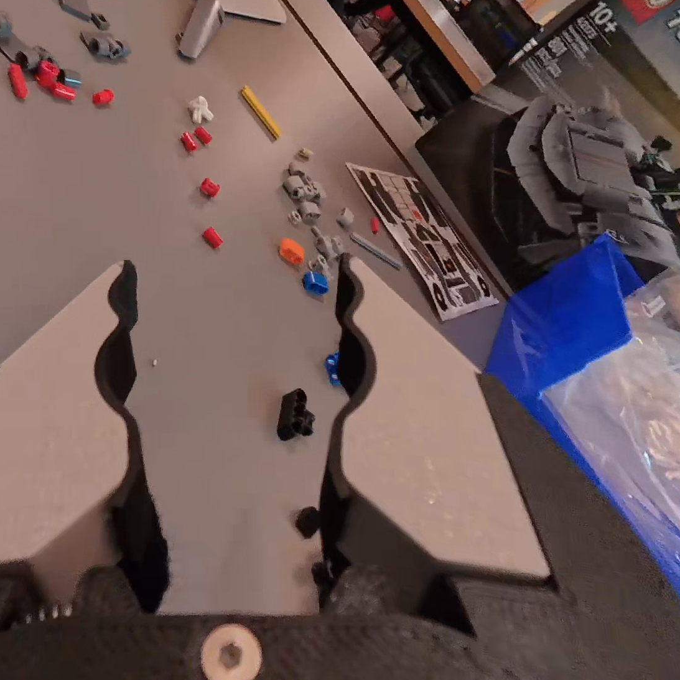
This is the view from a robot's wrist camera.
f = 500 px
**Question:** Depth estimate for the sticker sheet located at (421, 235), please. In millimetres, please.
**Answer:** Around 464 mm

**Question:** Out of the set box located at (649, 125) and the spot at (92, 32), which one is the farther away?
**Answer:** The set box located at (649, 125)

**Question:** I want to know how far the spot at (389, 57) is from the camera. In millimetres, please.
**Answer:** Around 4209 mm

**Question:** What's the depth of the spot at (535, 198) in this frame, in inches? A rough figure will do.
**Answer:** Around 23 in

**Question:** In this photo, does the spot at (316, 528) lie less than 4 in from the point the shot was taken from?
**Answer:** No

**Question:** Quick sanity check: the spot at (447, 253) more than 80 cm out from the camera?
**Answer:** No

